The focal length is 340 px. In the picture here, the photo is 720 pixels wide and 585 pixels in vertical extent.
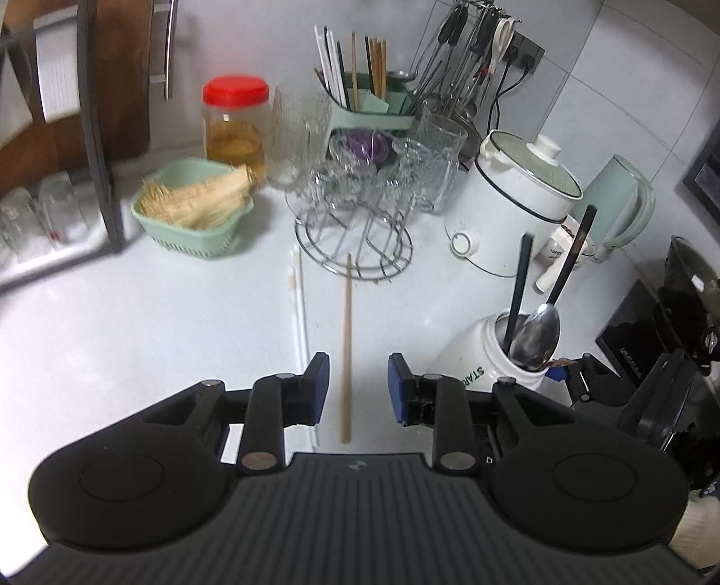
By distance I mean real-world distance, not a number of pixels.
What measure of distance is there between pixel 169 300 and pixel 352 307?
0.21 meters

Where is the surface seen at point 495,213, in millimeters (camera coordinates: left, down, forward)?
(-189, -97, 434)

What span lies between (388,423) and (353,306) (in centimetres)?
14.3

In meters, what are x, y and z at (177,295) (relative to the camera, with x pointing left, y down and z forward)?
(0.198, 0.013, 0.334)

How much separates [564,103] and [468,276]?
79.5 centimetres

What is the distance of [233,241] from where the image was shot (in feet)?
1.33

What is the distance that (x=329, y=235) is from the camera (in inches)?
18.00

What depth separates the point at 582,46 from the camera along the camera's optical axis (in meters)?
0.65

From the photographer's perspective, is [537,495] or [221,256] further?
[221,256]

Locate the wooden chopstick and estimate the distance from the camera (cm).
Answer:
(347, 347), 35.4 cm

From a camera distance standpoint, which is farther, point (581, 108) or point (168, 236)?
point (581, 108)

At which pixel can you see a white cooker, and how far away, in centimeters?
(508, 203), 41.3 centimeters

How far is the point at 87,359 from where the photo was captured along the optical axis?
25.3 cm

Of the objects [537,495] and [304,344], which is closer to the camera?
[537,495]

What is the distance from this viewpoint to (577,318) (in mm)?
501

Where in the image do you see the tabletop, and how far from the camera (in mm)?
(158, 324), 306 mm

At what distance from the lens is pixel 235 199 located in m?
0.35

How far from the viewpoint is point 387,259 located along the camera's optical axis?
1.479ft

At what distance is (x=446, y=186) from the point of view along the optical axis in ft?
1.56

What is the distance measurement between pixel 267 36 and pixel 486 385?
51.0cm

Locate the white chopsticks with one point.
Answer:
(297, 297)
